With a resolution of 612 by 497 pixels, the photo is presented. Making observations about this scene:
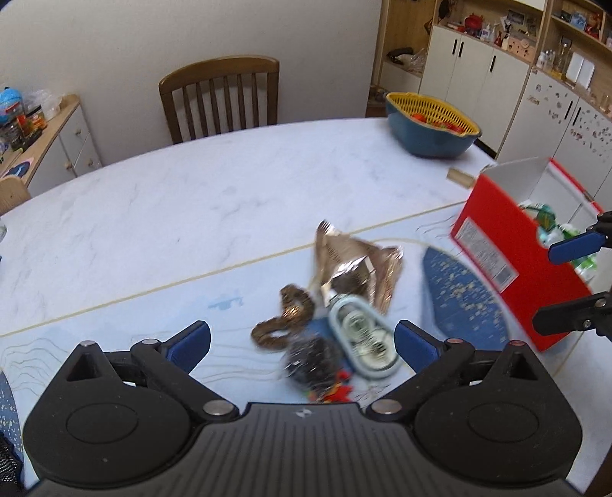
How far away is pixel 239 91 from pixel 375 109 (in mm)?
1964

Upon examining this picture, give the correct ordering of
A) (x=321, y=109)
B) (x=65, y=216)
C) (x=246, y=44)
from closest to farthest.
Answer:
(x=65, y=216) < (x=246, y=44) < (x=321, y=109)

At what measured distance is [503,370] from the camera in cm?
6.5

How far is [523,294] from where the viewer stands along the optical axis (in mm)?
261

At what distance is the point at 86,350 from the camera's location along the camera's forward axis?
7.3 cm

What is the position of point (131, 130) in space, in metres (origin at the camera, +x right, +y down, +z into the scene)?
(-0.709, -0.503, 0.932)

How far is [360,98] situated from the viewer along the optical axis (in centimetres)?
128.9

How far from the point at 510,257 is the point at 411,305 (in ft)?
0.448

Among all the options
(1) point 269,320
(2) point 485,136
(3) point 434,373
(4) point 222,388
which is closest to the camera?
(3) point 434,373

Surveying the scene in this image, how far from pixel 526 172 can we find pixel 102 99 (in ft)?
4.268

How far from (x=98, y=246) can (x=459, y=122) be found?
0.684m

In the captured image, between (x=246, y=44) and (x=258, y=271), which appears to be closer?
(x=258, y=271)

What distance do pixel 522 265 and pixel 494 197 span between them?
85 mm

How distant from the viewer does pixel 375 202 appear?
0.391m

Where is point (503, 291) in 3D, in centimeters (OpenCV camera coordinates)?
(24.8, 4.8, 29.1)

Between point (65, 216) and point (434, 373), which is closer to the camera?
point (434, 373)

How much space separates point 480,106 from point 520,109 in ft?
1.256

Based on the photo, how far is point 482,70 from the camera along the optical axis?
1564 millimetres

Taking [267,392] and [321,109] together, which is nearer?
[267,392]

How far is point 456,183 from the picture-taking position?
444 mm

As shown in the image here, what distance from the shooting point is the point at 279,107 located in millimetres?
1159

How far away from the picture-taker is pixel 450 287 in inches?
12.06

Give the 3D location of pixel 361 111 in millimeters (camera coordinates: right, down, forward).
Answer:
(298, -754, 1358)
